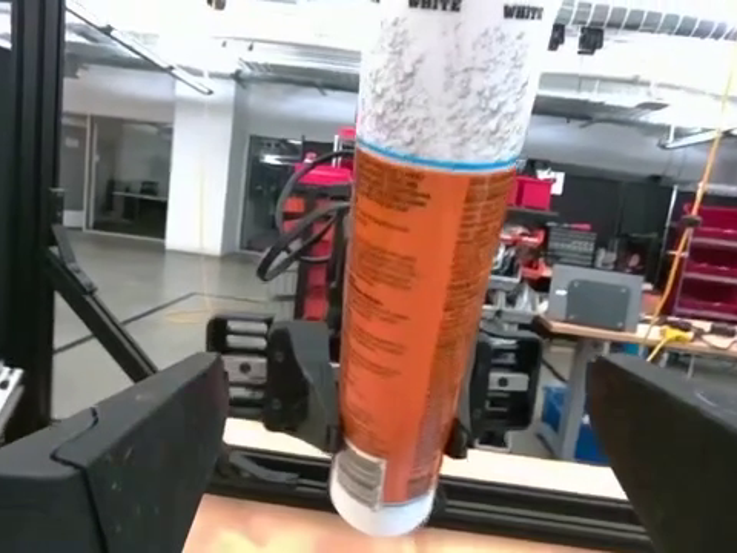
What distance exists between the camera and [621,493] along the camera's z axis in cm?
59.2

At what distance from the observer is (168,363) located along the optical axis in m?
2.893

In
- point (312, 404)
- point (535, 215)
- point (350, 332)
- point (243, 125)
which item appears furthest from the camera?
point (243, 125)

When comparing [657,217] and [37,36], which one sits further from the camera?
[657,217]

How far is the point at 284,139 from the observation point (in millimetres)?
5033

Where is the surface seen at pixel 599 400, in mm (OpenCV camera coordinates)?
(46, 25, 99)

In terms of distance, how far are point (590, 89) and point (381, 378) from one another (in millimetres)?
4893

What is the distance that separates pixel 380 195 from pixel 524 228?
1989mm

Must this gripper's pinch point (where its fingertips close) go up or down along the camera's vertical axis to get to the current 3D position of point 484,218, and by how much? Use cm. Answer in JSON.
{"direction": "up", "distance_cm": 3.6}

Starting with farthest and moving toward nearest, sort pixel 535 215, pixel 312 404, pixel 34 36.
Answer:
pixel 535 215
pixel 34 36
pixel 312 404

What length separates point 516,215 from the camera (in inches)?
78.74

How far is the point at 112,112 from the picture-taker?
4.790 m

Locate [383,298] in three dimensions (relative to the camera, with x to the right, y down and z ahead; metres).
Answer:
(0.004, 0.007, 0.152)

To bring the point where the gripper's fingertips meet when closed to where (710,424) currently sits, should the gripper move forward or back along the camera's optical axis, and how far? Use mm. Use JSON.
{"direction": "back", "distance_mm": 37}

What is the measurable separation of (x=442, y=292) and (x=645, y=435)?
7.1cm

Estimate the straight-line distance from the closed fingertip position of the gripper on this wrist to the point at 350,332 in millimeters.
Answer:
60

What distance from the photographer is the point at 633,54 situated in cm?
406.8

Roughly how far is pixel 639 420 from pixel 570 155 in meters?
5.054

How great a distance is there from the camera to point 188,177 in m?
4.983

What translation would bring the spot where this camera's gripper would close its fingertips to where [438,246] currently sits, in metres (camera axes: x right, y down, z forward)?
(0.011, -0.028, 0.032)

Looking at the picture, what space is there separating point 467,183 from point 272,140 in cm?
515.7

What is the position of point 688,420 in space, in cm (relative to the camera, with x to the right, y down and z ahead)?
(4.9, 2.2, 7.6)

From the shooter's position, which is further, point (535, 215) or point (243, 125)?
point (243, 125)

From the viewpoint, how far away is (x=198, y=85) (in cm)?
479.9

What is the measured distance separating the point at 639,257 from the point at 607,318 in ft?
7.935

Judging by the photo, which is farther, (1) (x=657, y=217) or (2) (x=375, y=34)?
(1) (x=657, y=217)

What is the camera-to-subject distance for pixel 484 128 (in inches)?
5.09
